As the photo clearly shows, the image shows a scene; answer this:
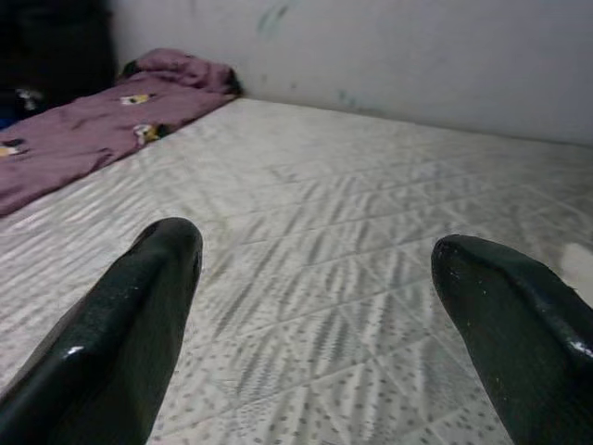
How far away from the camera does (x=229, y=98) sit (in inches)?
54.52

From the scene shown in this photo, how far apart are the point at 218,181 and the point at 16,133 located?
25.35 inches

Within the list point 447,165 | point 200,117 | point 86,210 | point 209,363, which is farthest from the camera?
point 200,117

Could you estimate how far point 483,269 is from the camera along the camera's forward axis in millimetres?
79

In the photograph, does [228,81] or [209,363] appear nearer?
[209,363]

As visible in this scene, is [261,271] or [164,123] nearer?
[261,271]

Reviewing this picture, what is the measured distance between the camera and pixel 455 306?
0.09 meters

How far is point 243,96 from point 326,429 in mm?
1300

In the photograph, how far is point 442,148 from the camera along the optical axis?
110.3 centimetres

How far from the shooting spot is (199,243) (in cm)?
10.4

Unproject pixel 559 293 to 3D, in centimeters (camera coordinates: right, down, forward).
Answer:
(4.6, 1.3, 6.5)

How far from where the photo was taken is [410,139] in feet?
3.80

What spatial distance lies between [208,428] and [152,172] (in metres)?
0.66

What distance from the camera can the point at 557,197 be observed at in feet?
2.92

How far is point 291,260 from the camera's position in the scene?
659 mm

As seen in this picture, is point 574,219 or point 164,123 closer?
point 574,219

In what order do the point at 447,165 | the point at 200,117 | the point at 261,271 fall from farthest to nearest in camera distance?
the point at 200,117 > the point at 447,165 > the point at 261,271

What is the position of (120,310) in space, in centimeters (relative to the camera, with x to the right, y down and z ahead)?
(-2.9, 1.5, 6.2)

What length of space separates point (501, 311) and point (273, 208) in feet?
2.39

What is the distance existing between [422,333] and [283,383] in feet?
0.71

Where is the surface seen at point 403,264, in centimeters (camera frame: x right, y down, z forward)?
(18.8, 7.7, 66.2)

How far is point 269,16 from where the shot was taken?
1301 mm

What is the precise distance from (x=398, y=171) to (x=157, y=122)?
712 millimetres
